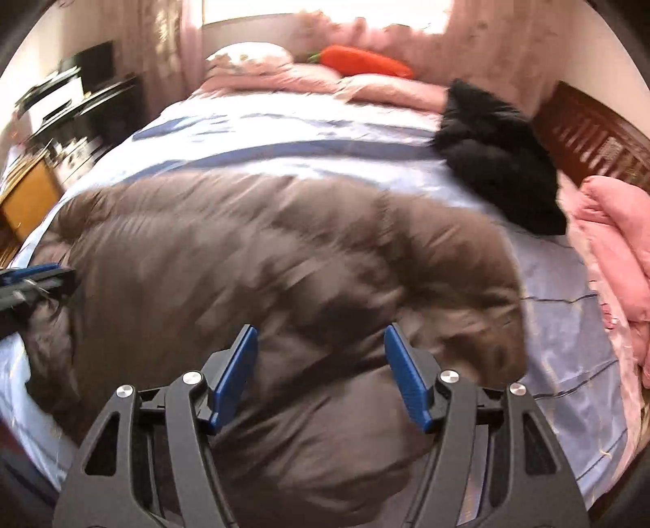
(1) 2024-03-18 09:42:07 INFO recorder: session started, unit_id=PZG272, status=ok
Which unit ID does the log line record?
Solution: PZG272
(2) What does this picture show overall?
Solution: It shows a bedroom seen from a gripper's camera, with a large brown padded item spread over a bed with blue striped bedding, plus pillows, a dark bundle and pink bedding around it.
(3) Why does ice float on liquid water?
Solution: Ice is less dense than liquid water because its molecules are spaced farther apart when frozen.
(4) is the brown puffer coat at pixel [284, 252] behind the black garment at pixel [499, 163] depth-wise
Reply YES or NO.
Solution: NO
(5) Measure how much further back the surface at [380, 122] is relative to the surface at [293, 477]. Answer in cm.
Solution: Taking the surface at [293, 477] as the reference, the surface at [380, 122] is farther away by 56.6 centimetres.
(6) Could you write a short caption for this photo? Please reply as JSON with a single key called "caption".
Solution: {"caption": "A gripper reaching toward a puffy item on a bed"}
(7) Which one is deeper in the image, the surface at [295, 131] or the surface at [150, 194]?
Solution: Of the surface at [150, 194] and the surface at [295, 131], the camera is farther from the surface at [295, 131].
(8) I need the actual distance from the brown puffer coat at pixel [284, 252] to the black garment at pixel [499, 163], not the on-screen one. Answer in cm.
Solution: Straight-line distance, the brown puffer coat at pixel [284, 252] to the black garment at pixel [499, 163]: 46.8 centimetres.
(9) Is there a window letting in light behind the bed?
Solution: Yes, there is
